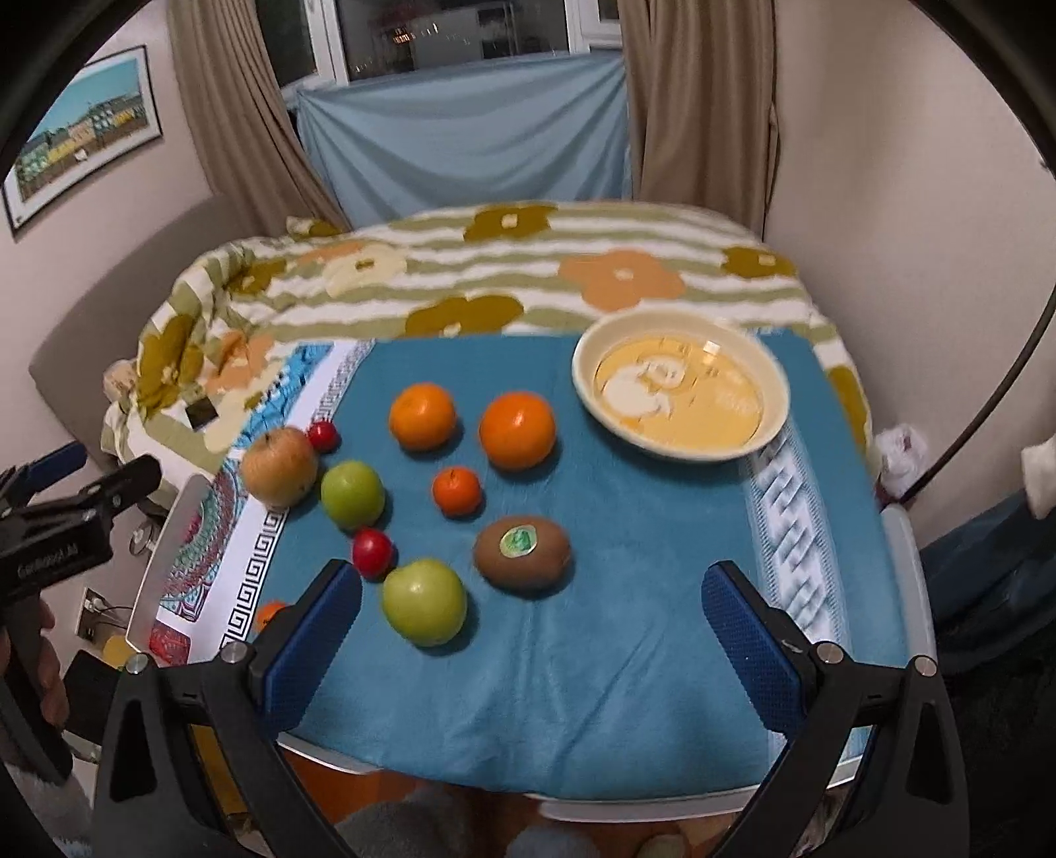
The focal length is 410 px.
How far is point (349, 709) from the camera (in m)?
0.211
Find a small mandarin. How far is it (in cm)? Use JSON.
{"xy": [456, 490], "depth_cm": 28.7}
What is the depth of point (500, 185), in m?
1.368
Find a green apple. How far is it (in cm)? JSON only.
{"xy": [424, 601], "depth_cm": 21.9}
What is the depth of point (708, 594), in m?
0.107
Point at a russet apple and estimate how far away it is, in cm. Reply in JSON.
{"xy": [278, 466], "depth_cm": 28.5}
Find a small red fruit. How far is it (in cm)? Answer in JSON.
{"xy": [371, 553], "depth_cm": 26.4}
